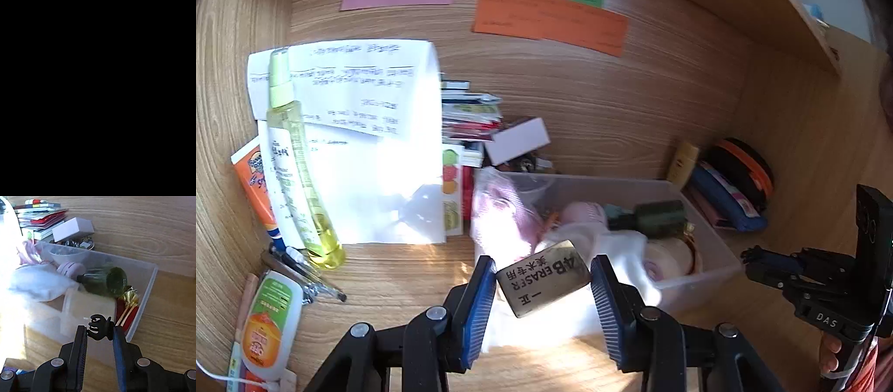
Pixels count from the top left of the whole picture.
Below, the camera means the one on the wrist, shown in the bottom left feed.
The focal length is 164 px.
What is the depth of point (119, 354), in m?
0.087
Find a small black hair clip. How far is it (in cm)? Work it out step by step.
Position in the image: (99, 327)
Edge pixels: (99, 340), (100, 314)
Size in pixels = sqrt((100 - 99)**2 + (340 - 314)**2) = 26 px
Physical size ~ 2.0 cm
Depth = focal length * physical size / size in pixels = 164 * 2.0 / 26 = 12.6 cm
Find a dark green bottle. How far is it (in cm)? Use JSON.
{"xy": [106, 280], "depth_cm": 20.5}
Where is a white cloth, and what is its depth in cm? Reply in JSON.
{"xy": [39, 284], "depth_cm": 20.7}
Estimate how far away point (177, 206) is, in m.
0.282
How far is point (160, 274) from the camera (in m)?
0.372
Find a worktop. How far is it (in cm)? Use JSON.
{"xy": [180, 327], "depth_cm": 24.5}
